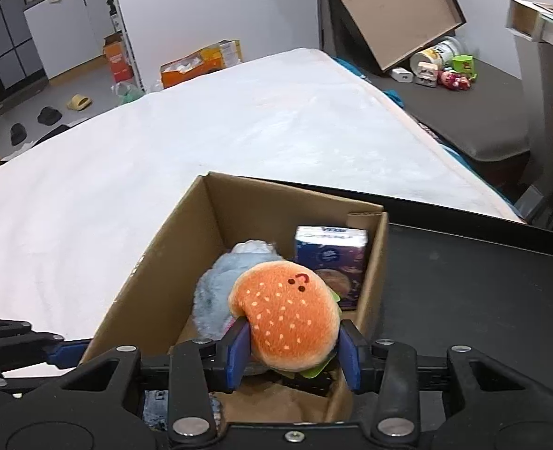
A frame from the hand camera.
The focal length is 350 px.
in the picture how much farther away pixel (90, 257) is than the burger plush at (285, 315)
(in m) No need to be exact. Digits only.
0.25
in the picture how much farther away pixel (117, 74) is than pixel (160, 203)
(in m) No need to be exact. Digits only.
1.43
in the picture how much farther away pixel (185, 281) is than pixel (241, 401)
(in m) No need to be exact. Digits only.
0.05
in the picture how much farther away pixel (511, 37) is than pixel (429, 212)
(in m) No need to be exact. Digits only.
0.32
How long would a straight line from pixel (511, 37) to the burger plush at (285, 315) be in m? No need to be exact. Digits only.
0.93
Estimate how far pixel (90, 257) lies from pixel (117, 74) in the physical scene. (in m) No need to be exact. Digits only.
1.93
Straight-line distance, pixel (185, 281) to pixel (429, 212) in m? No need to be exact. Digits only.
0.24
